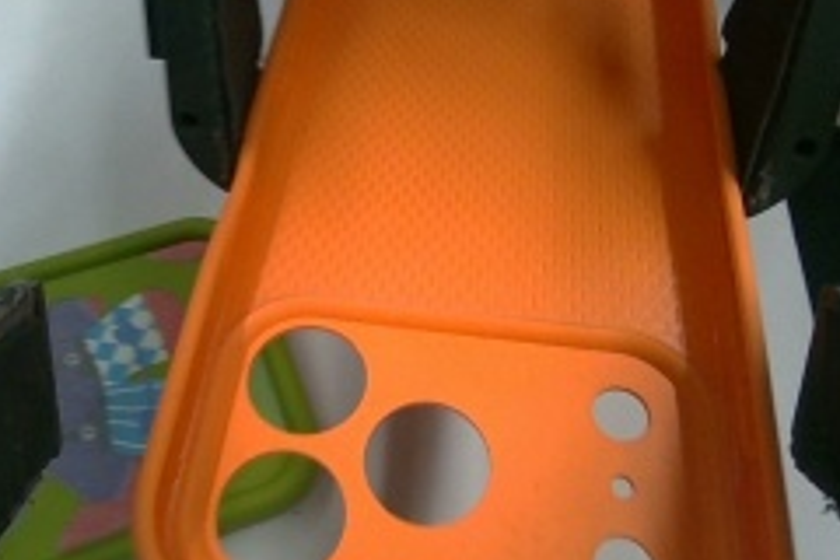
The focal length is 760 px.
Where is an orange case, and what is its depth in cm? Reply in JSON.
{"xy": [484, 218], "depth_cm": 12.4}
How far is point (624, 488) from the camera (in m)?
0.10
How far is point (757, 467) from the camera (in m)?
0.09
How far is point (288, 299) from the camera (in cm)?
11.7
